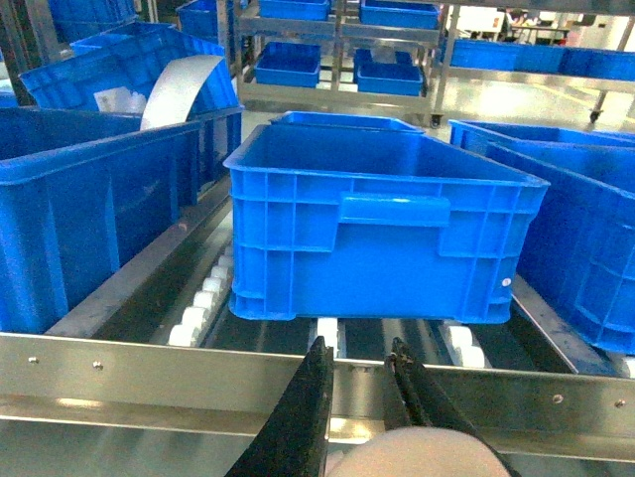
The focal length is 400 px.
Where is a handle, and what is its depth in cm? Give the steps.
Position in the image: (360, 208)
Edges: (340, 207), (449, 212)
Span in the image = sqrt((449 - 340)^2 + (212 - 207)^2) = 109 px
Real span: about 10.2 cm
Distance = focal length * real span / span in the image = 400 * 10.2 / 109 = 37.4 cm
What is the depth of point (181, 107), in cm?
67.2
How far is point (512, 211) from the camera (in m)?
0.385
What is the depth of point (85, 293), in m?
0.420
